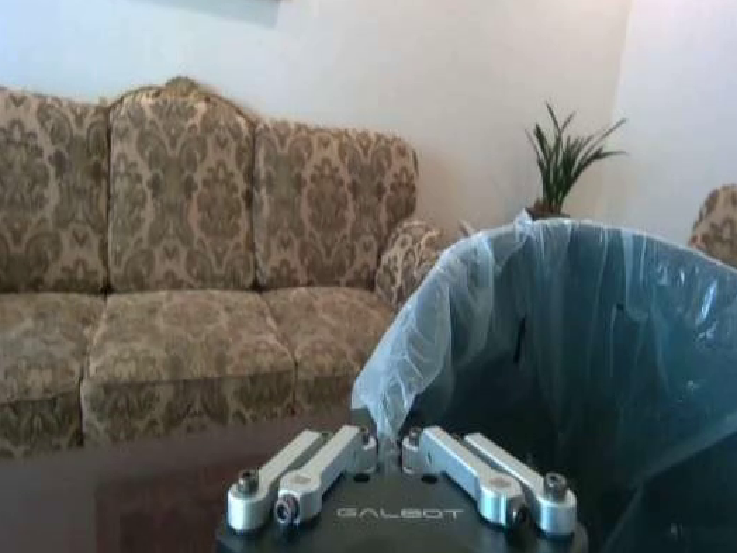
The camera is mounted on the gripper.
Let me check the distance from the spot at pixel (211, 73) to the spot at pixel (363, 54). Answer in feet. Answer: 2.4
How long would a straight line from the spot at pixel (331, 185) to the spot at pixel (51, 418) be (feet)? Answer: 3.9
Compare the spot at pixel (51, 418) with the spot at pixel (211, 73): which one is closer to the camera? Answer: spot at pixel (51, 418)
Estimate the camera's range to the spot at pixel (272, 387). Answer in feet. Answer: 4.4
